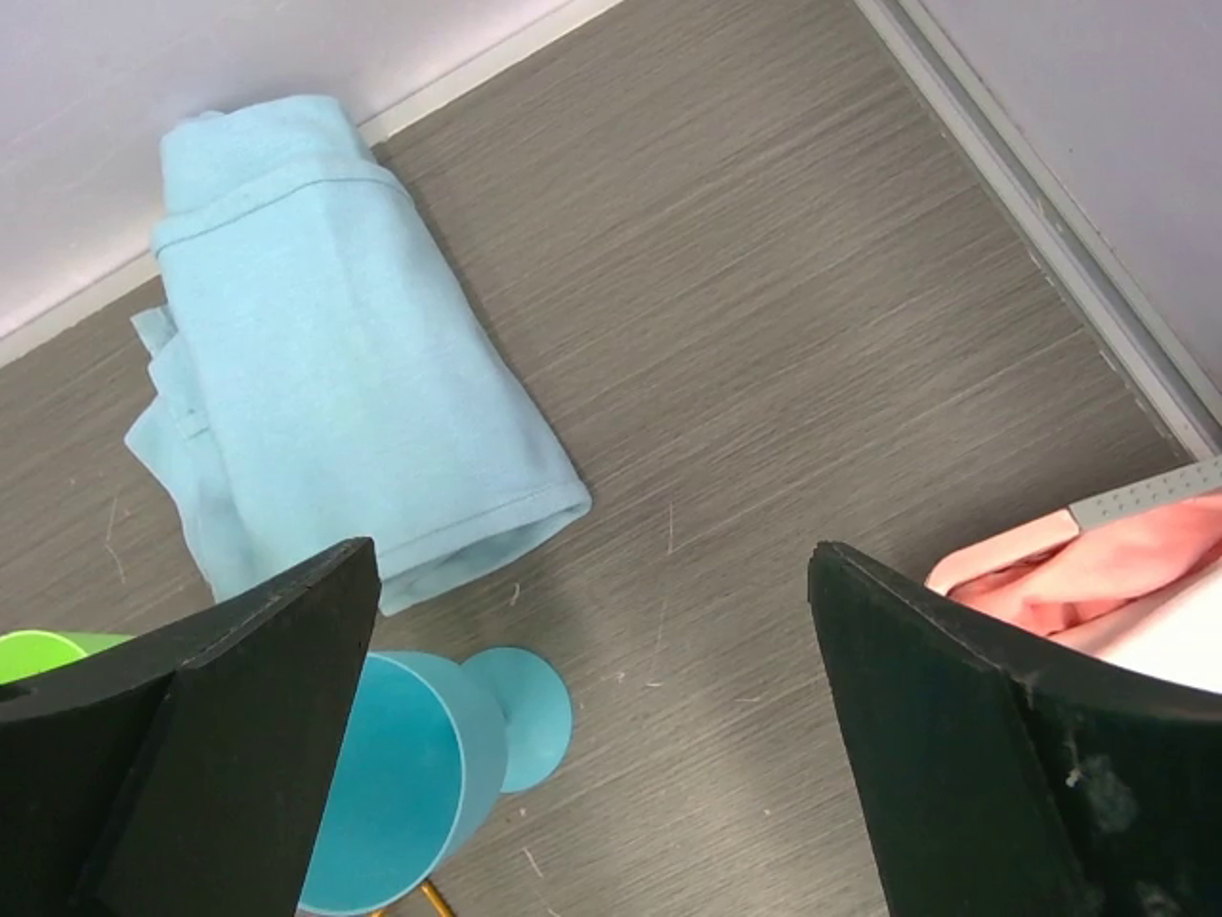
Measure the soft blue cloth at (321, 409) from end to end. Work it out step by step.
Real span ~ 30.7 cm
Edge pixels: (164, 142), (431, 594)
Span in pixels = sqrt((431 - 164)**2 + (594 - 142)**2) = 525 px
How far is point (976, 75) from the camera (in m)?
0.413
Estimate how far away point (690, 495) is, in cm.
40.6
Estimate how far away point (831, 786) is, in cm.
36.4
